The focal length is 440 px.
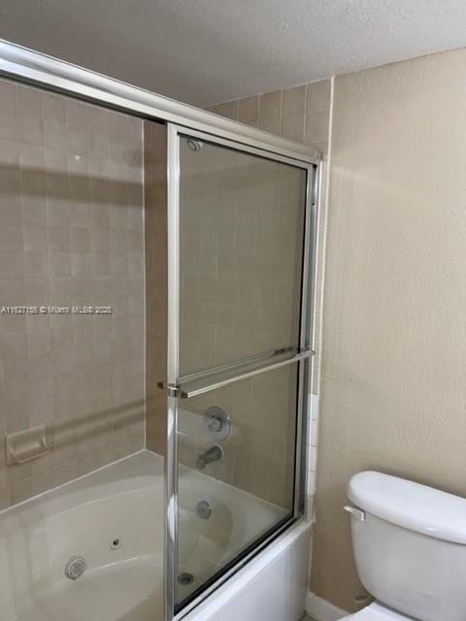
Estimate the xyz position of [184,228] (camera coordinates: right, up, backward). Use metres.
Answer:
(-0.13, 0.23, -1.23)

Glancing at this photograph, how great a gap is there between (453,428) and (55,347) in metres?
1.63

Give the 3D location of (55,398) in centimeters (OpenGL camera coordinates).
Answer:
(-81, -40, -199)

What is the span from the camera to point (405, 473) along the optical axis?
1.54 m

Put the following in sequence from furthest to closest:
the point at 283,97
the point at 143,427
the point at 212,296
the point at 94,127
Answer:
1. the point at 143,427
2. the point at 94,127
3. the point at 283,97
4. the point at 212,296

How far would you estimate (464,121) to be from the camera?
133 cm

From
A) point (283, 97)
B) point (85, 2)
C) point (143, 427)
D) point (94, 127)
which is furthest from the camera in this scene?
point (143, 427)

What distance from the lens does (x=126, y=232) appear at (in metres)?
2.21

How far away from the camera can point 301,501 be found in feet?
5.98

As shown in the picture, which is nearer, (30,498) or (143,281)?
(30,498)

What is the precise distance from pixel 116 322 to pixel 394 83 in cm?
158

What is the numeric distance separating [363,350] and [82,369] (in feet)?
4.24

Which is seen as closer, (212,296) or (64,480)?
(212,296)

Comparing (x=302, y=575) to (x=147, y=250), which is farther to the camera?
(x=147, y=250)

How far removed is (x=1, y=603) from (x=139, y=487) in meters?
0.67

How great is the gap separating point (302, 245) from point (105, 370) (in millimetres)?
1164

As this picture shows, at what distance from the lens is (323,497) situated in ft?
5.79

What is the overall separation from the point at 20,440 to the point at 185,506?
2.99 ft

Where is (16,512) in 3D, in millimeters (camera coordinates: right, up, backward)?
(-915, -854, -1848)

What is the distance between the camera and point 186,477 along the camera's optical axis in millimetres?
1382

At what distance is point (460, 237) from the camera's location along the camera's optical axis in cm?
137

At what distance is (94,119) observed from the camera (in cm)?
203

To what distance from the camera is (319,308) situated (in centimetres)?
170
